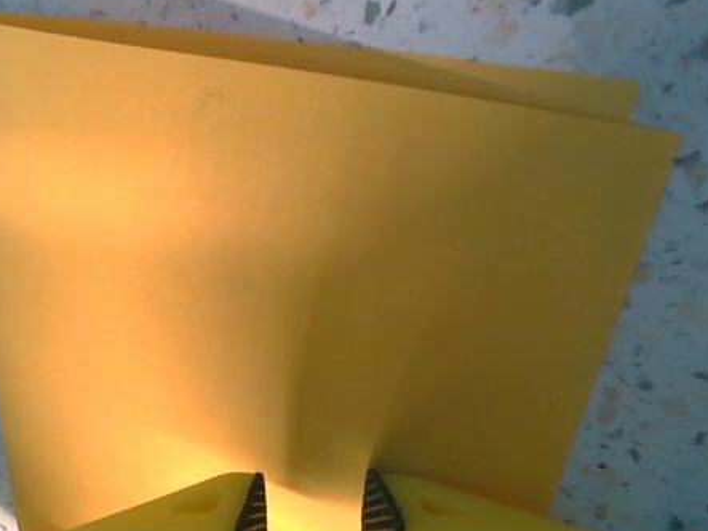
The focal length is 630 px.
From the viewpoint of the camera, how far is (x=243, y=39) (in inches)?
3.12

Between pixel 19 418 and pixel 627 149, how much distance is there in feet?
0.392

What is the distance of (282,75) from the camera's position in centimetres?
7.5

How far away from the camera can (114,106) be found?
86 mm

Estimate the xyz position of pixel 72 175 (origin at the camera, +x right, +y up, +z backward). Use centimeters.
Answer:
(-4.3, 1.4, -9.4)

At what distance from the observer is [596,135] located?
0.065 metres

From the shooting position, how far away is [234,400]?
97mm

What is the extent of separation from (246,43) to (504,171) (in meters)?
0.036

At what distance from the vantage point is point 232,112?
0.261 ft

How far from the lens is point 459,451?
8.4 centimetres

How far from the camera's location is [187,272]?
3.60 inches

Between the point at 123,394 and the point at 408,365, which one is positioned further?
the point at 123,394

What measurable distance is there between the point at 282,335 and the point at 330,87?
35 mm

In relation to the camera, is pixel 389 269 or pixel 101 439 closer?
pixel 389 269

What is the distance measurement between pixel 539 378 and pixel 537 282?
12 mm

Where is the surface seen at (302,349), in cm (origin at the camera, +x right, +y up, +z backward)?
(-0.7, -1.2, -8.8)

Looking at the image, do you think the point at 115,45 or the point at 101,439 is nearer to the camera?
the point at 115,45

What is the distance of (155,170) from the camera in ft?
0.286

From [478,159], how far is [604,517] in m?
0.047

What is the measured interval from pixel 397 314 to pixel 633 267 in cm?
2.8

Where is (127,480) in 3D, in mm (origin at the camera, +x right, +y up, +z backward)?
(-43, -41, -115)
